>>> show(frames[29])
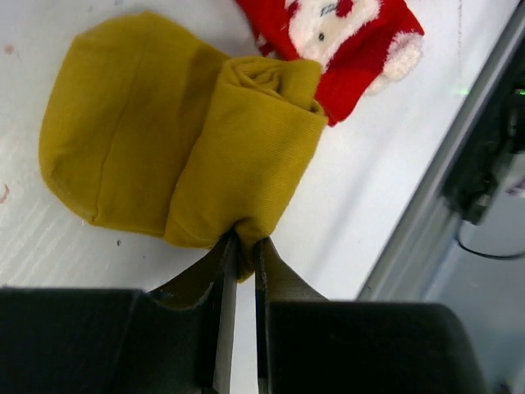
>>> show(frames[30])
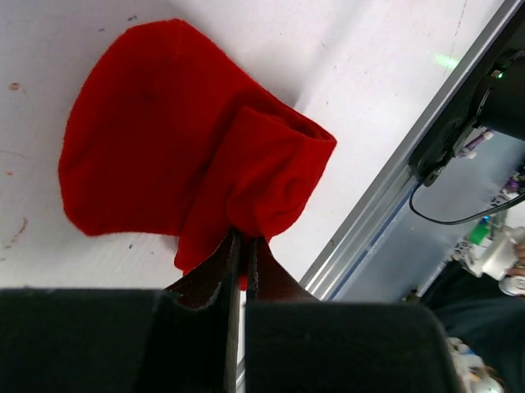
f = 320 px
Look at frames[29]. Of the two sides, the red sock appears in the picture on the right.
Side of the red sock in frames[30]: left.
